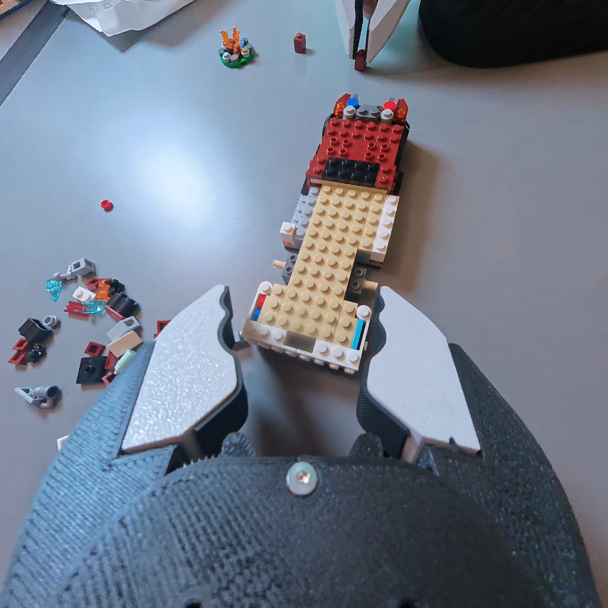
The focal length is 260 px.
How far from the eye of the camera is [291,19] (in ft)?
0.835

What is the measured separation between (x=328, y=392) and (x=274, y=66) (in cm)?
28.6

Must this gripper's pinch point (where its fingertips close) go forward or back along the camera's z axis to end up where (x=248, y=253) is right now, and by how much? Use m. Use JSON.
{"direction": "forward", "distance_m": 0.032}

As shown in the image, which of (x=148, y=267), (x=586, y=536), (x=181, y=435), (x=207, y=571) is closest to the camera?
(x=207, y=571)

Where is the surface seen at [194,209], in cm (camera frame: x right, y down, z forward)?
(-8.3, -7.2, 19.4)

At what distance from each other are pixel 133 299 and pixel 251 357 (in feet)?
0.313

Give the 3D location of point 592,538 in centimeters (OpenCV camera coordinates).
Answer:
(12.6, 10.2, 11.1)

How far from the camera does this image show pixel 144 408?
0.066m

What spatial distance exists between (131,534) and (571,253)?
226mm

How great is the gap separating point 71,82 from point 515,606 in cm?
44.5

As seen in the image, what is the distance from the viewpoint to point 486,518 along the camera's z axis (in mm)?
45

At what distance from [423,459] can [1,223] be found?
332 mm

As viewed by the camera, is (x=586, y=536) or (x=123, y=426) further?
(x=586, y=536)

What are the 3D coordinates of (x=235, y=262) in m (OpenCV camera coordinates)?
(-0.047, -0.029, 0.175)

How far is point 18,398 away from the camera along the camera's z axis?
161 millimetres

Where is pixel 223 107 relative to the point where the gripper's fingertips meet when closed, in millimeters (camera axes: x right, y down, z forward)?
(-71, -165, 81)

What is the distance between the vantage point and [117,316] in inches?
6.43

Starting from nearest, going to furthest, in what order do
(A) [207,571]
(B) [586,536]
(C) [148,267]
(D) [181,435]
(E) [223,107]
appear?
(A) [207,571] < (D) [181,435] < (B) [586,536] < (C) [148,267] < (E) [223,107]

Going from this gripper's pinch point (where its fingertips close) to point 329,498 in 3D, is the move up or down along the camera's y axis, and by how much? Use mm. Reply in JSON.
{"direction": "down", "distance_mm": 45}

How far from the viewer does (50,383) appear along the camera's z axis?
0.162 meters

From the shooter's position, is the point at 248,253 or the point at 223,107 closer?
the point at 248,253

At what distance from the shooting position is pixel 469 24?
0.640ft

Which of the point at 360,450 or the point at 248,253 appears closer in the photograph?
the point at 360,450

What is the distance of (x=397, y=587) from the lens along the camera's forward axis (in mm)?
38

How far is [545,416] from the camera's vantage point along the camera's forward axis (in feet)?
0.417

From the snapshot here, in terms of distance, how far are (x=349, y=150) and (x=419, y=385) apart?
0.151 m

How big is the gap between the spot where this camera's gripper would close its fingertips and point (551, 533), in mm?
119
